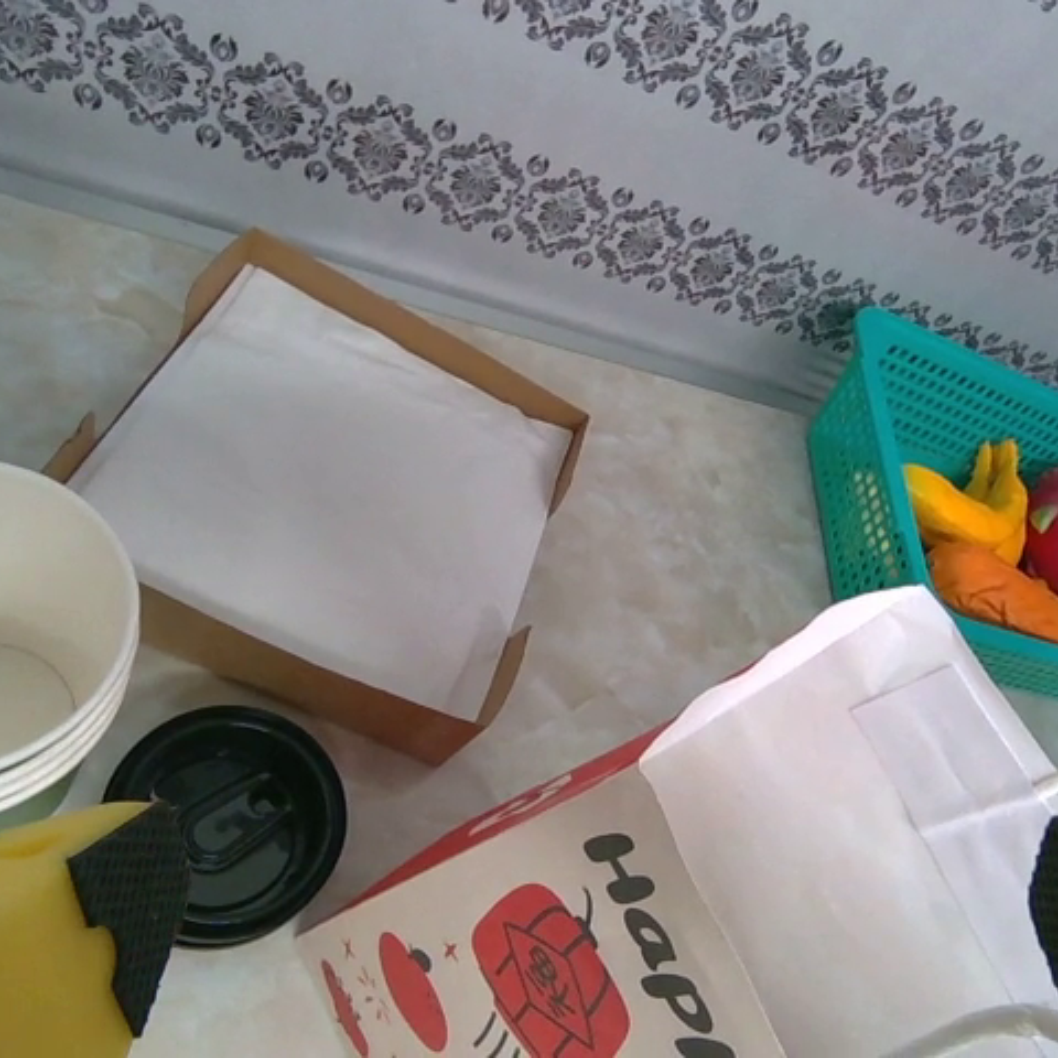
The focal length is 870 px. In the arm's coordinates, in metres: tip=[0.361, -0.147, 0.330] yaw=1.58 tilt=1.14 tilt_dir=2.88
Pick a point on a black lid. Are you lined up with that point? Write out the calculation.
Black lid: pixel (252, 787)
Going straight down, the gripper lands at: (179, 1050)
Gap right in the image ≈ 0.001 m
Gap up in the image ≈ 0.093 m
Image right, in the arm's axes = (cos(yaw), sin(yaw)) = (cos(1.58), sin(1.58)) = (-0.009, 1.000)
Image up, in the arm's axes = (-sin(yaw), cos(yaw)) = (-1.000, -0.009)
Move = gap right × image right + gap up × image up = 0.001 × (-0.009, 1.000) + 0.093 × (-1.000, -0.009) = (-0.093, 0.000) m
Goal = tip + move = (0.361, -0.147) + (-0.093, 0.000) = (0.268, -0.147) m
Distance to move = √((-0.093)² + 0.000²) = 0.093 m
Lined up (within 0.02 m)? 0.093 ≥ 0.02, so no
